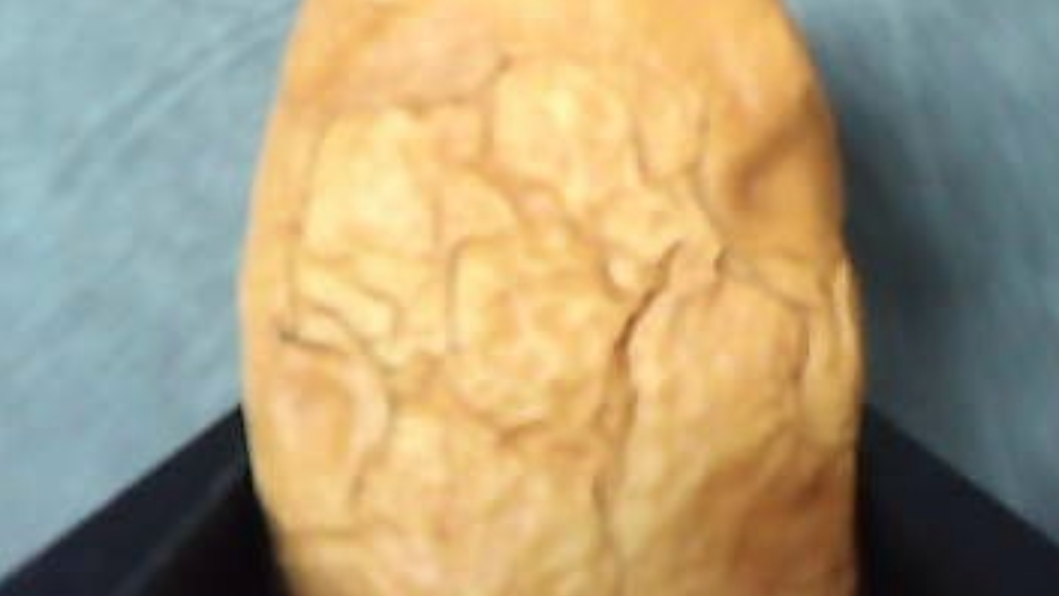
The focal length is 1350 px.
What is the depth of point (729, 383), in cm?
9.5
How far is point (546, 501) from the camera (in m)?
0.092
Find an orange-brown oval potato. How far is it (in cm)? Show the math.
Position in the image: (555, 377)
Edges: (245, 332), (855, 332)
Apparent span = 855 - 245 = 610 px
Actual span ~ 4.6 cm
Depth = focal length * actual span / apparent span = 1350 * 4.6 / 610 = 10.2 cm
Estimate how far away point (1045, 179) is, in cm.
16.8
